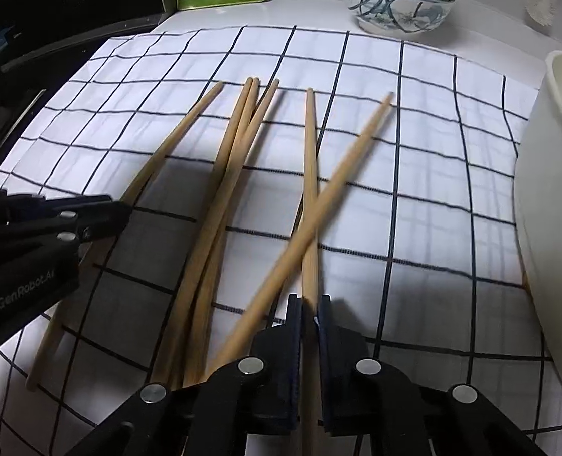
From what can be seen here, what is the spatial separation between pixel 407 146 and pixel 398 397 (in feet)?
0.506

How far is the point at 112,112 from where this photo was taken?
0.212 m

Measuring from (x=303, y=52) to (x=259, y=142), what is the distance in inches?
4.16

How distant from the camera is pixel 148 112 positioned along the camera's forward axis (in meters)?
0.206

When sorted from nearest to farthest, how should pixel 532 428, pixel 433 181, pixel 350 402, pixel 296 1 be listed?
pixel 350 402 < pixel 532 428 < pixel 433 181 < pixel 296 1

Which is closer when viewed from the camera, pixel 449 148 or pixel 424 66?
pixel 449 148

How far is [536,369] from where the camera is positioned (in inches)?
4.05

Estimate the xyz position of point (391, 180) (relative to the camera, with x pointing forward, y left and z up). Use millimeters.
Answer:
(162, -61, 27)

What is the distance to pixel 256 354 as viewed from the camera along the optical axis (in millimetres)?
87

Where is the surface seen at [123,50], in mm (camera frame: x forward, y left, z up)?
(254, 170, 186)

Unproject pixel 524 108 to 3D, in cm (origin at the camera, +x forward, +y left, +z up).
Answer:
(18.9, -20.6, 10.6)

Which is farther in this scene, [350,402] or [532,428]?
[532,428]

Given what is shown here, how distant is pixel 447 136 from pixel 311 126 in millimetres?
92

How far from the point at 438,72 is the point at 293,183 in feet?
0.540

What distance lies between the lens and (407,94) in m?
0.199

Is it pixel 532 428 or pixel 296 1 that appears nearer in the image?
pixel 532 428

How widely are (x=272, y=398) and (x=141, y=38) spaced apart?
0.348 m

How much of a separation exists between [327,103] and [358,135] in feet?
0.117

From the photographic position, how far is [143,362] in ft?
0.399

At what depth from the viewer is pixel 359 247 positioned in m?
0.144

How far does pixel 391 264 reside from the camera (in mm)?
138

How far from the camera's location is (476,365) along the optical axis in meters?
0.110

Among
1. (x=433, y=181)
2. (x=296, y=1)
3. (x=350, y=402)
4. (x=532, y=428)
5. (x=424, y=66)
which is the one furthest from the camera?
(x=296, y=1)
